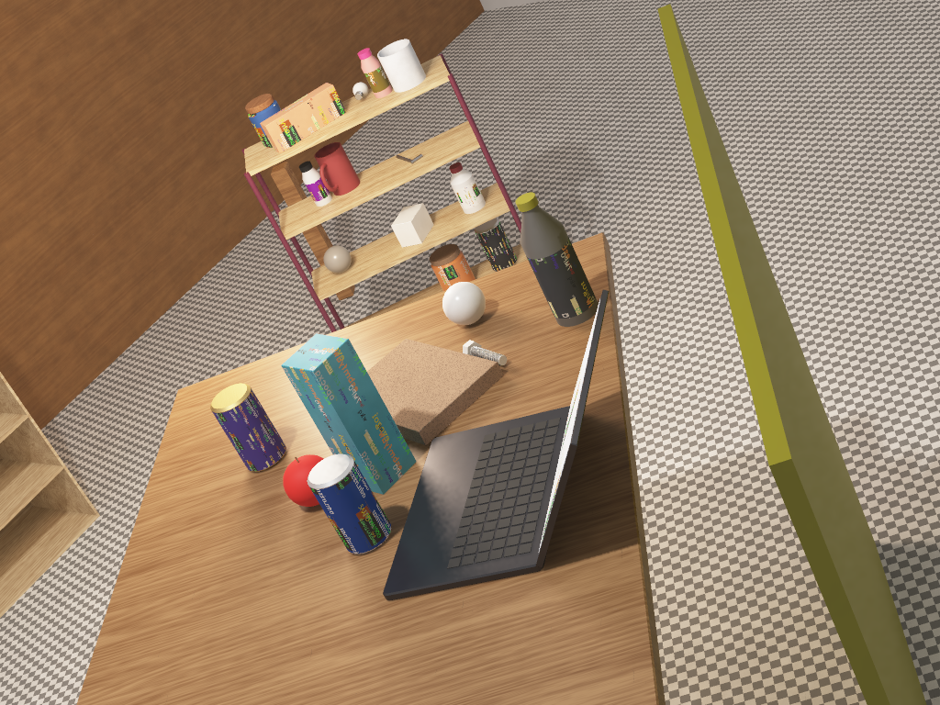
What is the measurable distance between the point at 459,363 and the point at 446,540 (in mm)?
390

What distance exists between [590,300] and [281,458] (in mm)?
511

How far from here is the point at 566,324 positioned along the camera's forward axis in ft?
7.54

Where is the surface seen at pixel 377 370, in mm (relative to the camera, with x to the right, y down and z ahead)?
(-139, 27, 2376)

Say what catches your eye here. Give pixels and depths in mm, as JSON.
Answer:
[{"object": "can", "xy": [248, 427], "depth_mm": 2282}, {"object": "bottle", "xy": [555, 264], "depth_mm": 2241}]

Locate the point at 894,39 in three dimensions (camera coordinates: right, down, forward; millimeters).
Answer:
(1202, -885, 4456)

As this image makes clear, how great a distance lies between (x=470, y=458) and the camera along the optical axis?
6.885 feet

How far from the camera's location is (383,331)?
2529 millimetres

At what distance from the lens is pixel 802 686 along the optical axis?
8.602ft

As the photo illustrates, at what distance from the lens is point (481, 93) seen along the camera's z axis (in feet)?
17.89

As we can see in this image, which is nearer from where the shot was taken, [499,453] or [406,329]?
[499,453]

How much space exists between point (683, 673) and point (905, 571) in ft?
1.40

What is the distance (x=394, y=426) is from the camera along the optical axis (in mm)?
2136

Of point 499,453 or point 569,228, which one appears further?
point 569,228

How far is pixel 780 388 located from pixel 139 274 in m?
3.66

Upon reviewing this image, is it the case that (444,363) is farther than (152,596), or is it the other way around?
(444,363)

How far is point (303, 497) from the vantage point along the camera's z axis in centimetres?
215.1

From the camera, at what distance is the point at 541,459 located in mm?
2026
